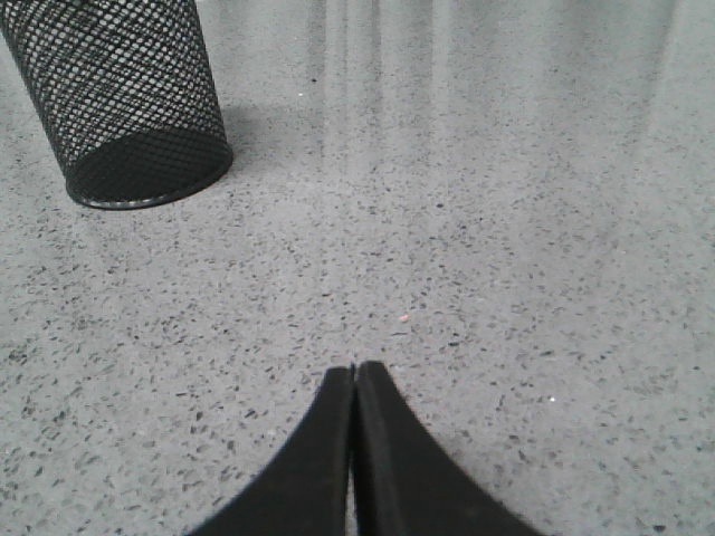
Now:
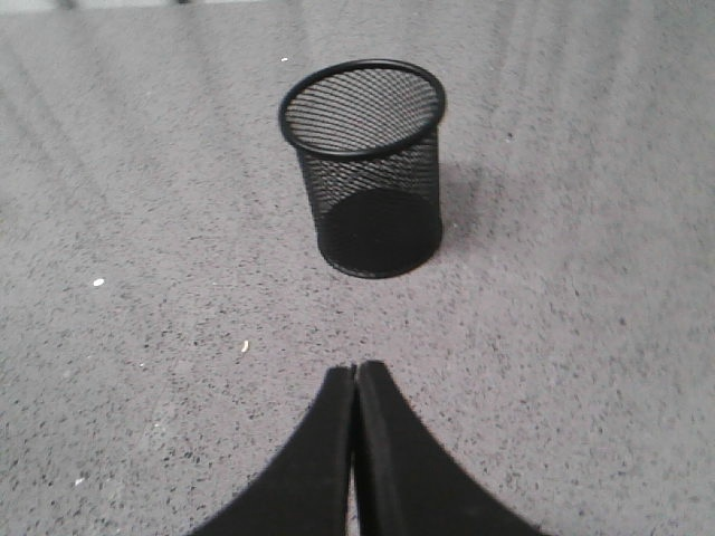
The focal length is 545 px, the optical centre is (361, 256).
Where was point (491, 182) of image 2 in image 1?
[292, 116]
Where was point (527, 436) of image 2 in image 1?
[330, 329]
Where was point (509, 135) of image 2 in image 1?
[313, 81]
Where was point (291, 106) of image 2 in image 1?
out of view
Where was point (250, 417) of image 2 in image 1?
out of view
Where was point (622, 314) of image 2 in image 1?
[440, 199]
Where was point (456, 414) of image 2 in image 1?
[233, 324]
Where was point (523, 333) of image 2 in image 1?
[326, 231]
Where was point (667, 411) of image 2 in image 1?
[499, 275]
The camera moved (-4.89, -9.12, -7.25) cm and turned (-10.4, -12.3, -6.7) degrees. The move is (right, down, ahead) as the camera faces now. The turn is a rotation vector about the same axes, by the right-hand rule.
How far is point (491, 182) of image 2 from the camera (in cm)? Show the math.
Match in image 1: (292, 116)
Lens distortion: small
Corrected for the turn = (292, 116) rotated by (10.4, 12.3, 6.7) degrees = (433, 3)
Parallax in y = 3 - 182 = -179 px
Pixels from centre = 3 - 256 = -253 px
Depth = (focal length * move down - pixels from centre * move ahead) / parallax = (545 * (-9.12) - (-253) * (-7.25)) / (-179) = (-4970.4 - 1834.25) / (-179) = -6804.65 / (-179) = 38.0 cm
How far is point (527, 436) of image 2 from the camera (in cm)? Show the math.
Match in image 1: (330, 329)
Lens distortion: small
Corrected for the turn = (330, 329) rotated by (10.4, 12.3, 6.7) degrees = (445, 232)
Parallax in y = 232 - 436 = -204 px
Pixels from centre = 232 - 256 = -24 px
Depth = (focal length * move down - pixels from centre * move ahead) / parallax = (545 * (-9.12) - (-24) * (-7.25)) / (-204) = (-4970.4 - 174) / (-204) = -5144.4 / (-204) = 25.2 cm
